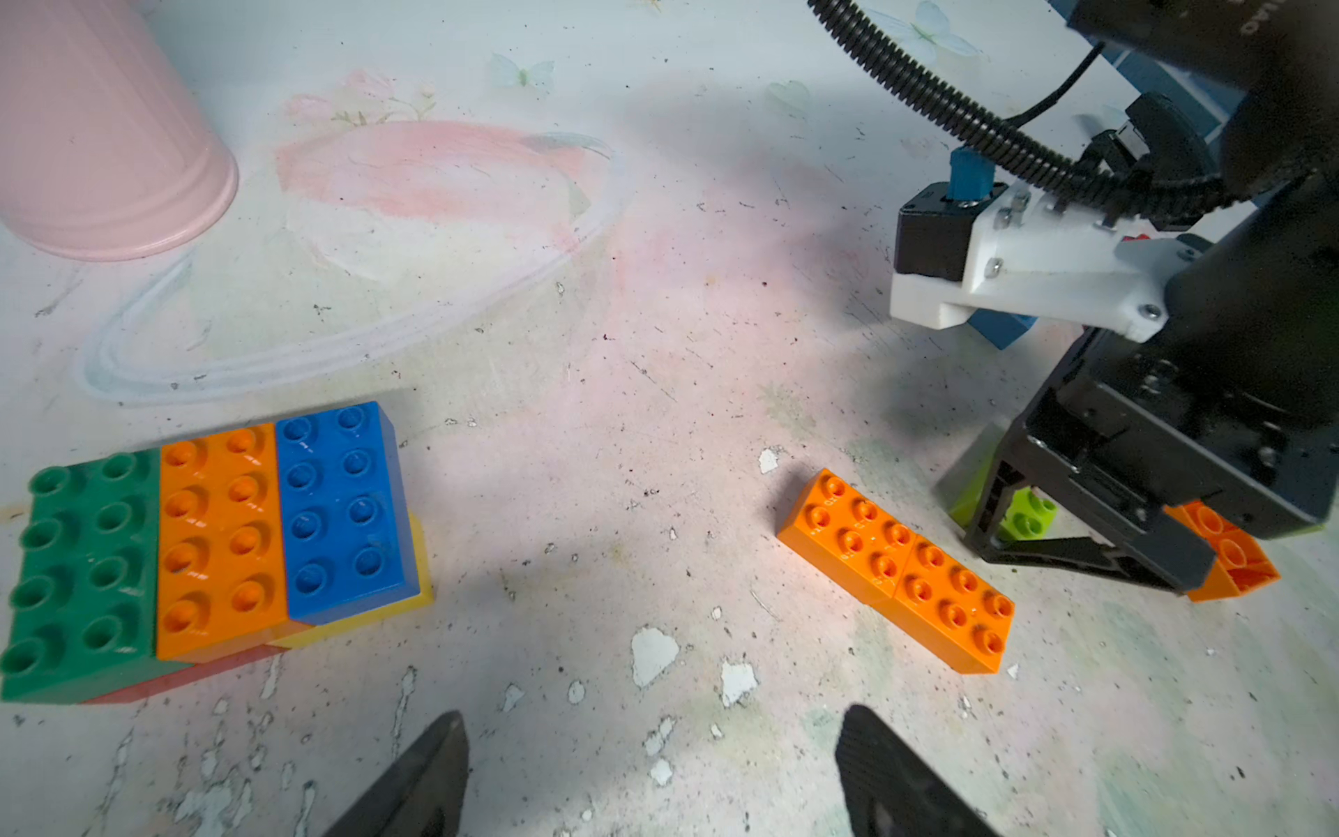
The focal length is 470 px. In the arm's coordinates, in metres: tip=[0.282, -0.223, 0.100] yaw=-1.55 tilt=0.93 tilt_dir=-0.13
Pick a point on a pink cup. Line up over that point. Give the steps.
Pink cup: pixel (118, 172)
Where the gripper would land: (608, 702)
Error right in the image ≈ -0.210 m
Error up in the image ≈ 0.185 m
Image right, in the arm's axes = (cos(yaw), sin(yaw)) = (cos(-1.55), sin(-1.55)) = (0.021, -1.000)
Image up, in the arm's axes = (-sin(yaw), cos(yaw)) = (1.000, 0.021)
Move = error right · image right + error up · image up = -0.210 · (0.021, -1.000) + 0.185 · (1.000, 0.021) = (0.181, 0.214) m
Goal = tip + move = (0.282, -0.223) + (0.181, 0.214) = (0.463, -0.009) m
Distance to move = √(0.181² + 0.214²) = 0.280 m
Lined up to begin with (within 0.02 m)? 0.280 ≥ 0.02, so no
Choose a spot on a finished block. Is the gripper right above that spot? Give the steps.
Finished block: pixel (220, 547)
Where the gripper would land: (608, 702)
Error right in the image ≈ -0.122 m
Error up in the image ≈ 0.042 m
Image right, in the arm's axes = (cos(yaw), sin(yaw)) = (cos(-1.55), sin(-1.55)) = (0.021, -1.000)
Image up, in the arm's axes = (-sin(yaw), cos(yaw)) = (1.000, 0.021)
Move = error right · image right + error up · image up = -0.122 · (0.021, -1.000) + 0.042 · (1.000, 0.021) = (0.039, 0.123) m
Goal = tip + move = (0.282, -0.223) + (0.039, 0.123) = (0.321, -0.100) m
Distance to move = √(0.039² + 0.123²) = 0.129 m
Lined up (within 0.02 m)? 0.129 ≥ 0.02, so no
